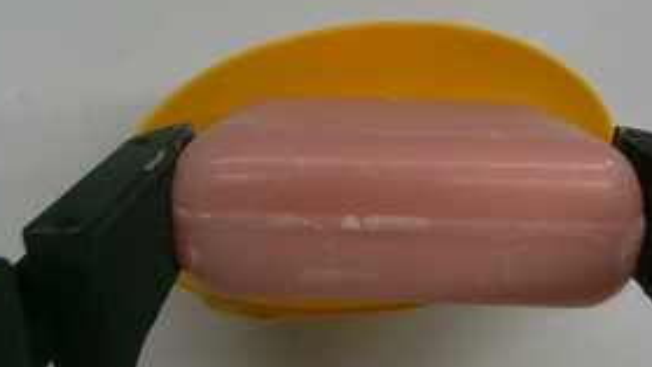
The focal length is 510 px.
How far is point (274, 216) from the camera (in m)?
0.075
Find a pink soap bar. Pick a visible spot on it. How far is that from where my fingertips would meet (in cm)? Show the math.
Where the fingertips would meet: pixel (394, 157), depth ≈ 11.4 cm
Pink soap bar: pixel (351, 199), depth ≈ 7.5 cm
Forward = object depth − fingertip depth = 7.5 − 11.4 = -3.9 cm
Right of the fingertips ≈ -0.9 cm
Down from the fingertips ≈ 0.4 cm
Straight-line distance = √(forward² + right² + down²) = √((-3.9)² + (-0.9)² + 0.4²) = 4.0 cm
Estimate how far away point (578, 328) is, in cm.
16.5
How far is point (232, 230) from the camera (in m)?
0.076
